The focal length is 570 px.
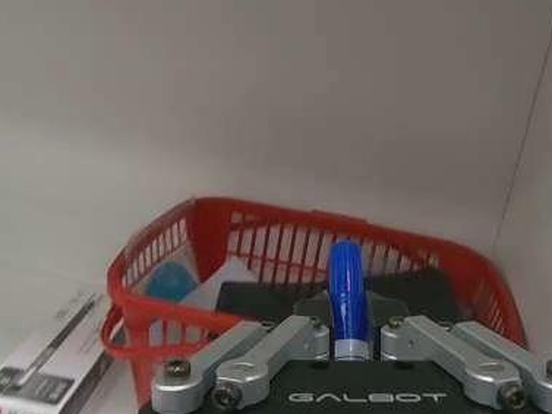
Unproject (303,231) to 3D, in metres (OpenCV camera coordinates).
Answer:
(0.024, 0.021, 0.483)

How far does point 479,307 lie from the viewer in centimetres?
41.0

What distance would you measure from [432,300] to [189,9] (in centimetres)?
29.2

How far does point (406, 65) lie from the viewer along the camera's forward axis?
0.428 metres

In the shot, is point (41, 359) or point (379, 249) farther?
point (379, 249)

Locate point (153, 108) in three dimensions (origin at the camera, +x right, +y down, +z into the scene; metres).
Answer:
(-0.102, -0.082, 0.484)

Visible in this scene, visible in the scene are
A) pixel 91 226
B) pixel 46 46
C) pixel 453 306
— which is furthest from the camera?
pixel 91 226

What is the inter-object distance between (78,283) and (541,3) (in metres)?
0.461

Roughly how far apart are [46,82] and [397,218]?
318 mm

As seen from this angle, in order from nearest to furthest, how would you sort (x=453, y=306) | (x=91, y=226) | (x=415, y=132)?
(x=453, y=306), (x=415, y=132), (x=91, y=226)

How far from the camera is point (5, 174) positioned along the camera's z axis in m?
0.535

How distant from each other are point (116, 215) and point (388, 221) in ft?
0.794

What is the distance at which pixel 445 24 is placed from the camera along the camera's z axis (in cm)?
41.2

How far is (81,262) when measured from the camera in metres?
0.549

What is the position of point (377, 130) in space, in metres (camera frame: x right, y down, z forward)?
(0.081, -0.061, 0.450)

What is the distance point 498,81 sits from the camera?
0.417m

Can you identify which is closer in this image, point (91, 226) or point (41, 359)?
point (41, 359)

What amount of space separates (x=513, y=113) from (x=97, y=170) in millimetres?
352

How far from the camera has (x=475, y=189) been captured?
449 millimetres

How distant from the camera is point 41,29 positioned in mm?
481

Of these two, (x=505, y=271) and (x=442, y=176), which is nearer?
(x=505, y=271)

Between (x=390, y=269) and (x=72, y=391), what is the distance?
0.829ft

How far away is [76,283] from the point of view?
1.809ft
